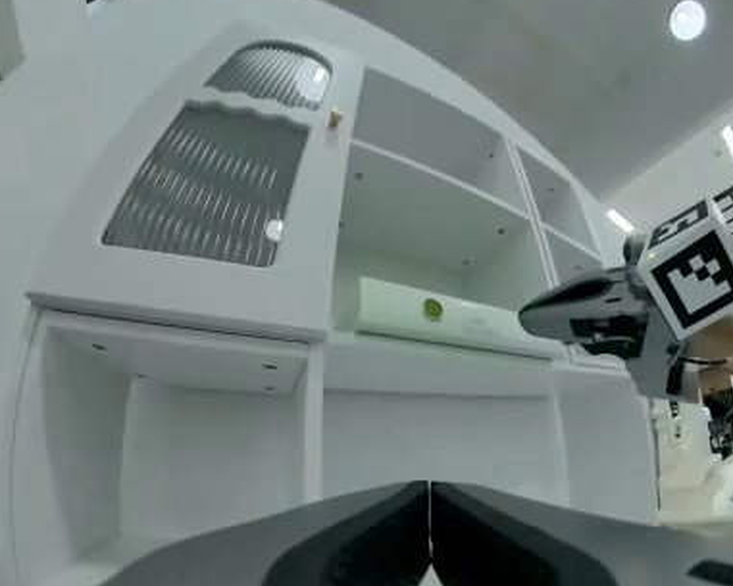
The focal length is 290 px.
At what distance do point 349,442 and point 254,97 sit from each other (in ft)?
1.856

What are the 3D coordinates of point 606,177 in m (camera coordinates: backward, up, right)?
(-4.042, 2.279, 4.128)

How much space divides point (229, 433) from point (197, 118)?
44.5cm

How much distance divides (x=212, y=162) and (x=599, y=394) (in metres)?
0.892

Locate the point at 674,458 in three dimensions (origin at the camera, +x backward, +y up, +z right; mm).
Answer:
(-654, -652, 1249)

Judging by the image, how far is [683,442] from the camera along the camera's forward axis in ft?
2.154

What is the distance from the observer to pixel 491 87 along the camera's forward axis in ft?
12.692

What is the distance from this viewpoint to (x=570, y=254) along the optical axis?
60.8 centimetres

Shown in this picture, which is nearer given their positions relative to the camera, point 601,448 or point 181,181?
point 181,181

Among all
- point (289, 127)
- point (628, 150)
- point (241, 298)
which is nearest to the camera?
point (241, 298)

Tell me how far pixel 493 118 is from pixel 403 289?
5.143ft

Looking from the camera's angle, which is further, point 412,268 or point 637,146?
point 637,146

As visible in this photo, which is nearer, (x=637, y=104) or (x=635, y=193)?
(x=637, y=104)

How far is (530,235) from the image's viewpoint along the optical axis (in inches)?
21.08

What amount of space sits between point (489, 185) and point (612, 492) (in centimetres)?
85.4

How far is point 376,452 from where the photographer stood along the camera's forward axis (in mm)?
470

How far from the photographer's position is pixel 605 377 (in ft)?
1.507

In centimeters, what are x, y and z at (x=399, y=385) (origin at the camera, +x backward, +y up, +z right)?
(-47.0, -15.5, 5.2)

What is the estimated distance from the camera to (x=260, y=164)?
0.351 metres

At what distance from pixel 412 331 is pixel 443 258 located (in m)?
0.405

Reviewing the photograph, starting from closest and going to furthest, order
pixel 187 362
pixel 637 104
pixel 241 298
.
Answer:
pixel 241 298 < pixel 187 362 < pixel 637 104

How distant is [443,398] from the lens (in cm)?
56.1

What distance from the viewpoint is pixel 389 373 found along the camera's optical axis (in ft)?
1.318
